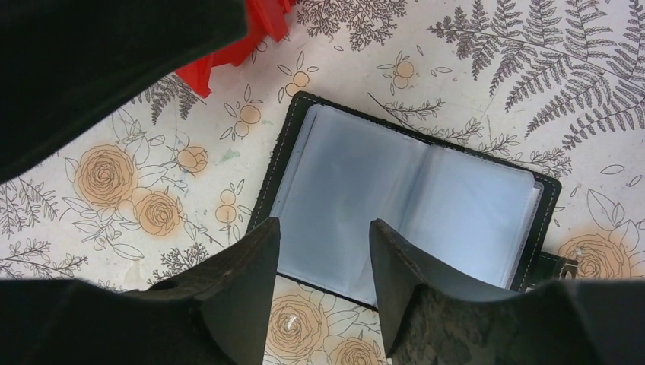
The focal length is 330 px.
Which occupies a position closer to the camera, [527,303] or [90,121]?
[527,303]

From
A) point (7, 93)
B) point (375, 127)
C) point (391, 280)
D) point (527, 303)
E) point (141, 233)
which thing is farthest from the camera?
point (141, 233)

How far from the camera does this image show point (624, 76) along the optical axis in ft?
0.600

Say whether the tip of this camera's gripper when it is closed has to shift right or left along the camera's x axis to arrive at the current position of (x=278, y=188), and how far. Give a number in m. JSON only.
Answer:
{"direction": "left", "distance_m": 0.026}

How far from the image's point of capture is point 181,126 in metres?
0.199

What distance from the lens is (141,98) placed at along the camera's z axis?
201 mm

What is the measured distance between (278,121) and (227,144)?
3.4 centimetres

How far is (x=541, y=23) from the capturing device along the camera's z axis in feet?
0.610

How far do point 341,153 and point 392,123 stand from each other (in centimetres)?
3.5

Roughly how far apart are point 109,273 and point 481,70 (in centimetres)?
25.4

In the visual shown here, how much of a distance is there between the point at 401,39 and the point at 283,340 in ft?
0.623

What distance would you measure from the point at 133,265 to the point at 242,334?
0.494 feet

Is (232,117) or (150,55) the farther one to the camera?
(232,117)

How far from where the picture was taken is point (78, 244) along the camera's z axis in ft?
0.666

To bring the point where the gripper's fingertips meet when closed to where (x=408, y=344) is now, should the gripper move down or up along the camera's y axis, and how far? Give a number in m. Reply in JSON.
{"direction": "down", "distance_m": 0.020}

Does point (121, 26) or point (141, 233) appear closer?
point (121, 26)

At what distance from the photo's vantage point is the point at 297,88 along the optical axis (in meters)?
0.195

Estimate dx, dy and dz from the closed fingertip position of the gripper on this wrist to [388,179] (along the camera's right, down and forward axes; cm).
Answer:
(3.5, -2.2, 3.3)

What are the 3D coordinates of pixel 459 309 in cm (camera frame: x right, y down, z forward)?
(2.0, 1.8, 4.9)

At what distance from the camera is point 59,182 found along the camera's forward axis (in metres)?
0.204

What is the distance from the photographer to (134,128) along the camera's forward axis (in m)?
0.201

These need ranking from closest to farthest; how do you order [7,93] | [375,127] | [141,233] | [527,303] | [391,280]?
[527,303], [7,93], [391,280], [375,127], [141,233]

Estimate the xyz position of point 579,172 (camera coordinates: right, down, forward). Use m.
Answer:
(0.143, -0.008, 0.184)

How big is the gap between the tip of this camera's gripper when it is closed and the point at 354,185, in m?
0.041

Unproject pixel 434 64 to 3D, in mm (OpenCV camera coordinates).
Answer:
(63, -71, 190)

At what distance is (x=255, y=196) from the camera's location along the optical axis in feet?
0.642

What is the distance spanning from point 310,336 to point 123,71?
16.8cm
